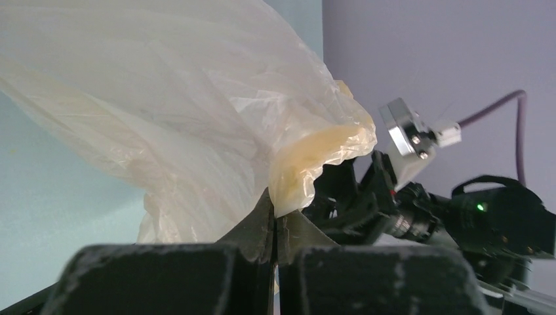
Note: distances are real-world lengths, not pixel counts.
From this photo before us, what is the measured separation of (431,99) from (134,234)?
0.688m

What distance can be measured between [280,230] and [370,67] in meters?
0.743

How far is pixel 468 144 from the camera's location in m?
0.662

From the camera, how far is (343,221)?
0.255 m

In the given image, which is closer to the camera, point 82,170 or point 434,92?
point 82,170

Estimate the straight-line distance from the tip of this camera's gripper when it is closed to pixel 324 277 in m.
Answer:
0.119

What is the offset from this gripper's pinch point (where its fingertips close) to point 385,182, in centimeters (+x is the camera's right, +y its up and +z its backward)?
(9.8, -0.3, -10.5)

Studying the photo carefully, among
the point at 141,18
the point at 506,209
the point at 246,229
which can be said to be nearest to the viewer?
the point at 246,229

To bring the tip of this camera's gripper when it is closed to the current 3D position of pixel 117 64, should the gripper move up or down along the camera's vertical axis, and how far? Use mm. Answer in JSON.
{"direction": "up", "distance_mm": 114}

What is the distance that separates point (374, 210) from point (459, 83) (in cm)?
55.8

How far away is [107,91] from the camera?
288 millimetres

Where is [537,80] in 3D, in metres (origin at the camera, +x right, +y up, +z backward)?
(0.512, 0.155, -0.553)

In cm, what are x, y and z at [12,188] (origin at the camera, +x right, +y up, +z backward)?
(-28.5, -3.1, -29.8)

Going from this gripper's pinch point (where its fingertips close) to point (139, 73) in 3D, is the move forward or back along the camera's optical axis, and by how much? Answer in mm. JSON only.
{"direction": "forward", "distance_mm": 129}

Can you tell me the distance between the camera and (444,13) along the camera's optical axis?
61.1 centimetres

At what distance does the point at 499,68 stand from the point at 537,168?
228mm

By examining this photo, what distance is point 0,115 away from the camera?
28.3 cm

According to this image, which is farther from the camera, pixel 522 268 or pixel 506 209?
pixel 522 268

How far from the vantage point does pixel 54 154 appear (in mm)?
321

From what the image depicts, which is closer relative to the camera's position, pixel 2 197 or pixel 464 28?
pixel 2 197

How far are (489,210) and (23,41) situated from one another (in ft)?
1.509

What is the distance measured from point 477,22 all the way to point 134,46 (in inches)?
25.95

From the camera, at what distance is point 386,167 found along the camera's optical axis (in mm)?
268

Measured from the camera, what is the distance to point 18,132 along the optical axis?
0.295m

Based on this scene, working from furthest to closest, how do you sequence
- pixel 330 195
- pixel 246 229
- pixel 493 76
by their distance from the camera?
pixel 493 76, pixel 330 195, pixel 246 229

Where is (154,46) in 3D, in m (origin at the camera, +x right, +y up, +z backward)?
(-0.122, 0.109, -0.273)

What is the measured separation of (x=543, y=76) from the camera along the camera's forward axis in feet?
1.795
